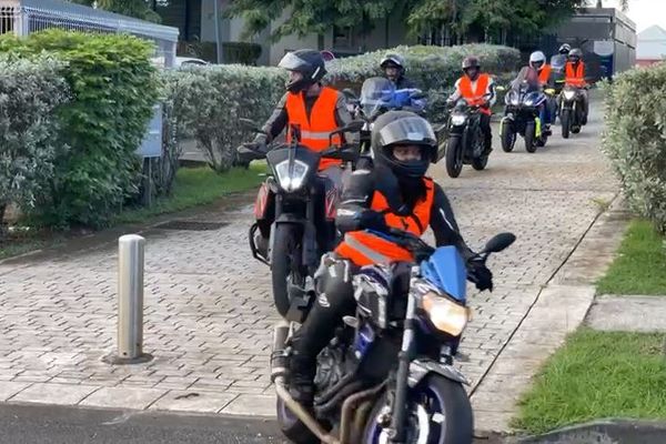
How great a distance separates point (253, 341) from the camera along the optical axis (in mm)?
8211

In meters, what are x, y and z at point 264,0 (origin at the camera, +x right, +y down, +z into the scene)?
(-2.04, -6.61, 36.38)

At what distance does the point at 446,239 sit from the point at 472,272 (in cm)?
31

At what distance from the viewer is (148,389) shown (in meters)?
7.18

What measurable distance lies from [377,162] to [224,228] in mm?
7776

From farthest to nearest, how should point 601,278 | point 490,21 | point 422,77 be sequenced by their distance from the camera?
point 490,21, point 422,77, point 601,278

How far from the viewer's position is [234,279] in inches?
408

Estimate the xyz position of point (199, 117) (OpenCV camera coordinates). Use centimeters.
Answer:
(-174, -137, 1588)

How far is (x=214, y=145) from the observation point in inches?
666

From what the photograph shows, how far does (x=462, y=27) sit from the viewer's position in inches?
1348

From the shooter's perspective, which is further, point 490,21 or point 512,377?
point 490,21

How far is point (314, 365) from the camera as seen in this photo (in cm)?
585

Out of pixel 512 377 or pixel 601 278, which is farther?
pixel 601 278

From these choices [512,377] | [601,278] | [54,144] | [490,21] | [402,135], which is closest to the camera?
[402,135]

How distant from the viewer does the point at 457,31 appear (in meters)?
34.5

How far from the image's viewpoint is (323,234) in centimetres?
836

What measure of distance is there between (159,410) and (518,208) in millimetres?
8108

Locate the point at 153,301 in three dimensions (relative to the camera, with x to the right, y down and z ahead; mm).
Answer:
(-1397, 618, 9500)

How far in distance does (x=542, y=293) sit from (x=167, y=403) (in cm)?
368

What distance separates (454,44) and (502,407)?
98.3 ft

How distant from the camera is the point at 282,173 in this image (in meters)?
8.10

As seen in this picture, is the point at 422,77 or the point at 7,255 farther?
the point at 422,77

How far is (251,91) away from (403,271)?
39.5 ft
